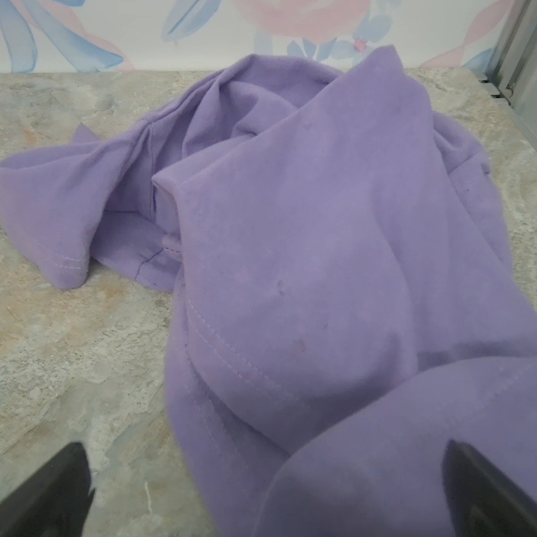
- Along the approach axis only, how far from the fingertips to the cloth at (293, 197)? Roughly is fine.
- ~0.11 m.
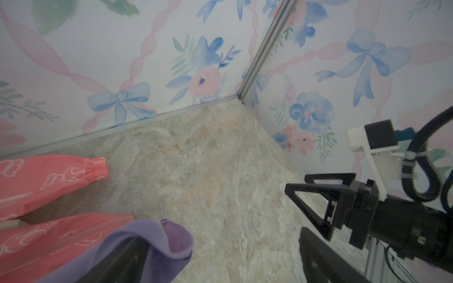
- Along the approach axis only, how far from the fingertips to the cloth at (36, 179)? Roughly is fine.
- ~0.17 m.
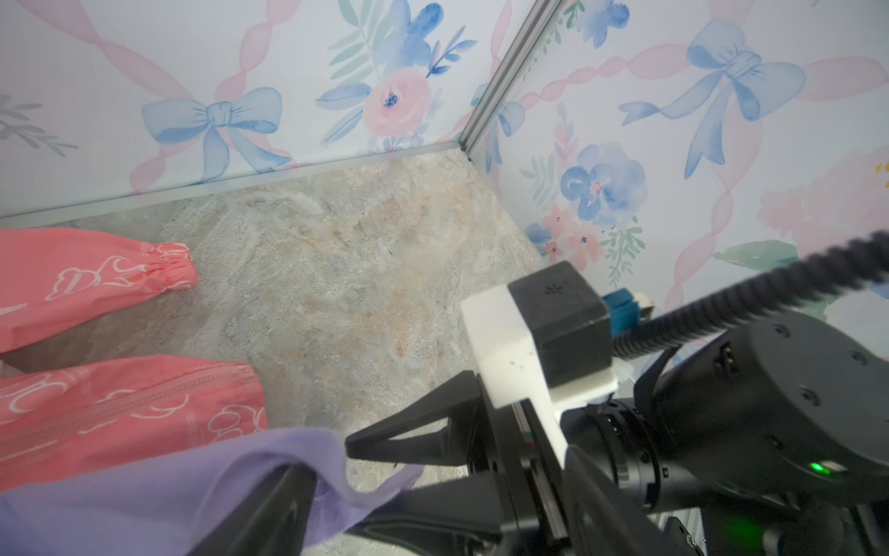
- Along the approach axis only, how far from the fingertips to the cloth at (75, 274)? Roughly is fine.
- ~0.18 m.
